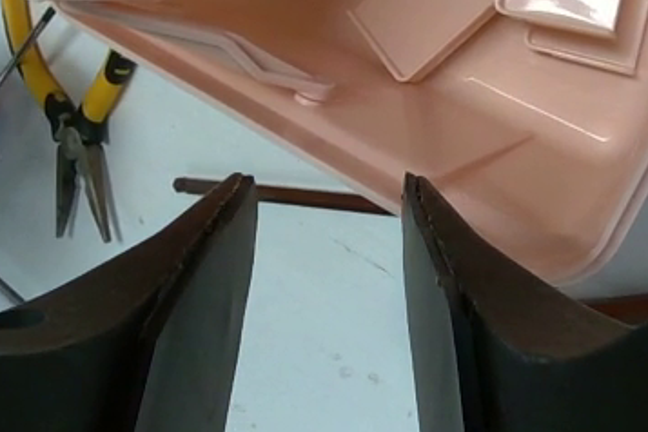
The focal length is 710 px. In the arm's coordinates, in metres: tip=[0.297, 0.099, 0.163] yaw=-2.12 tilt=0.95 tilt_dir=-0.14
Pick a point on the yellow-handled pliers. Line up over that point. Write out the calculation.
Yellow-handled pliers: at (77, 127)
Going straight down, the gripper lands at: (474, 155)
Offset right in the image ≈ -0.257 m
Offset up in the image ≈ -0.004 m
Image right, in the arm's axes = (cos(yaw), sin(yaw)) = (cos(-2.12), sin(-2.12)) = (-0.522, -0.853)
Image up, in the arm's axes = (-sin(yaw), cos(yaw)) = (0.853, -0.522)
Move = offset right × image right + offset up × image up = -0.257 × (-0.522, -0.853) + (-0.004) × (0.853, -0.522) = (0.131, 0.221) m
Target = tip + move = (0.297, 0.099) + (0.131, 0.221) = (0.428, 0.320) m
Length of the move = √(0.131² + 0.221²) = 0.257 m
Already lined up (within 0.02 m)? 0.257 ≥ 0.02, so no
